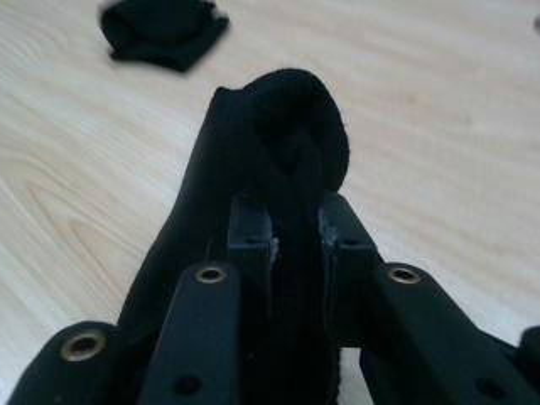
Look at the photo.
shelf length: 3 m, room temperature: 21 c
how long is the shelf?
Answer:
3 m
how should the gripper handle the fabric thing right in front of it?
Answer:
pinch a fold and lift gently
Pixel (493, 226) — depth? Tell me briefly.
Answer:
Approximately 0.210m.
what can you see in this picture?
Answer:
two dark pieces of fabric that look like socks, a light wood-grain surface and a black gripper.
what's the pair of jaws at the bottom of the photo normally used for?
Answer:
it's used for gripping and picking things up.
Camera distance of the black sock @ (275, 159)? Tell me briefly.
Answer:
Roughly 0.090m.
Which has the larger distance to the camera, pixel (17, 348) or pixel (520, 248)? Tell me briefly.
Answer:
I'd go with pixel (520, 248).
